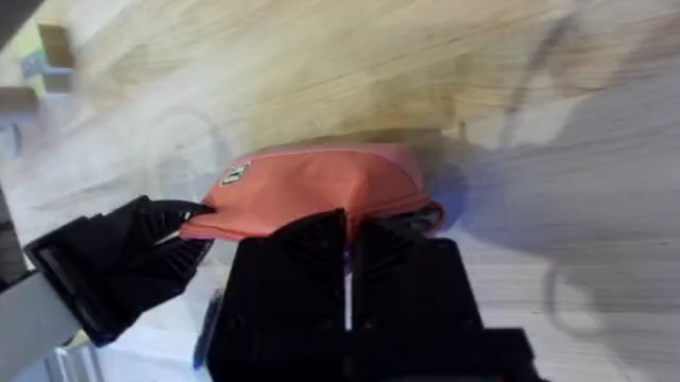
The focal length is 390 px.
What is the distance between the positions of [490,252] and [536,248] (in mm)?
30

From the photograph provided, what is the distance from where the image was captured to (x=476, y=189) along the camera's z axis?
0.899ft

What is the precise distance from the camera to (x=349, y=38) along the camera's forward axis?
30.4 centimetres

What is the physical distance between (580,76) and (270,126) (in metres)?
0.251

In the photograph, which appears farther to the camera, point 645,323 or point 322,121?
point 322,121

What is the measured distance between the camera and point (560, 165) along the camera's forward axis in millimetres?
242

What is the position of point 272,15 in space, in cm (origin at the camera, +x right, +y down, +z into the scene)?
(-6.3, -14.9, 33.9)

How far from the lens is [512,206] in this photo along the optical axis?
0.263 meters

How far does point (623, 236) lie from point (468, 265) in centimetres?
9.8

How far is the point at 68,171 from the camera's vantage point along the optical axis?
614 mm

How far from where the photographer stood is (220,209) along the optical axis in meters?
0.303

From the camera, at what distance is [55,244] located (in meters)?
0.299

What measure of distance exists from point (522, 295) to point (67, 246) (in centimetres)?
34.4

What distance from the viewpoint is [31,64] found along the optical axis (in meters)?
0.548

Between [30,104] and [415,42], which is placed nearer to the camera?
[415,42]

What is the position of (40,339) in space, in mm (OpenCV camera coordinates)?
(-223, 113, 285)

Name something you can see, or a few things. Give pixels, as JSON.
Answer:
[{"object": "pouch", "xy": [308, 186]}]

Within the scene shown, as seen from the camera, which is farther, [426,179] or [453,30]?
[426,179]
